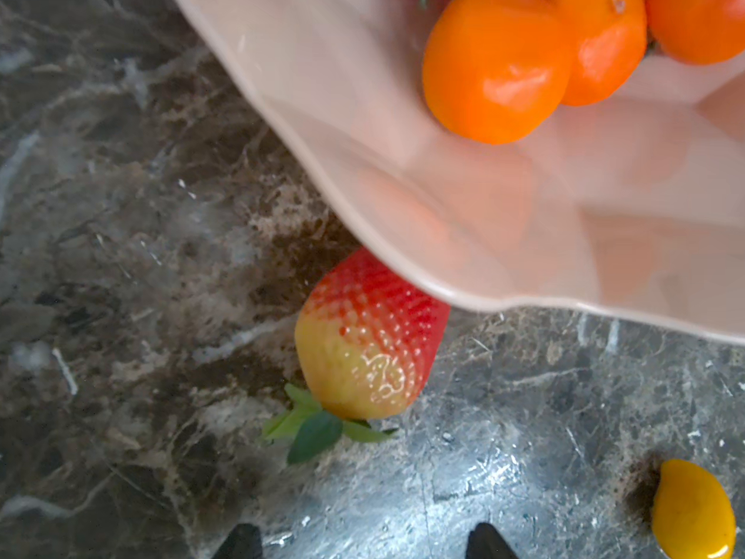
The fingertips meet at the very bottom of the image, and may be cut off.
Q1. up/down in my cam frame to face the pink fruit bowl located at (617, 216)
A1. Needs to go up.

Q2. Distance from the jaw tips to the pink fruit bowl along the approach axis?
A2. Something like 2.6 in.

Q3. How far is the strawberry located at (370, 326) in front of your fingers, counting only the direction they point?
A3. That'd be 1.1 in.

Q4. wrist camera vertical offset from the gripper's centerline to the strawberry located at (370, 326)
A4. That's 1.6 in up, gripper frame.

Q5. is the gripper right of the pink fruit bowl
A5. no

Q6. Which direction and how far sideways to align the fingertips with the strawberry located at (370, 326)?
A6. Approximately 0.1 in to the right.

